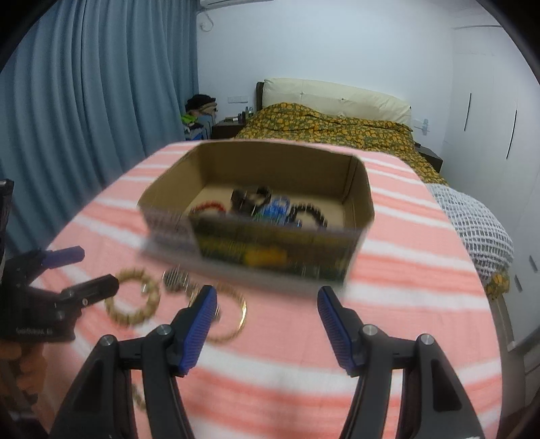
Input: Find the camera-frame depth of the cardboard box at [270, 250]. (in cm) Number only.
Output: 19.1
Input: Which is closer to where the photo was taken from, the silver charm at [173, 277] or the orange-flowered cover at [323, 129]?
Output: silver charm
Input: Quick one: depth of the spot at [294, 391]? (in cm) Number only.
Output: 12.7
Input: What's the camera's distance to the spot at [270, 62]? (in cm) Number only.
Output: 150.5
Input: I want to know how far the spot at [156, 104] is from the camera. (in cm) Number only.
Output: 124.5
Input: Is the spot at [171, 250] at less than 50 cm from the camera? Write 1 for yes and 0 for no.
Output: 1
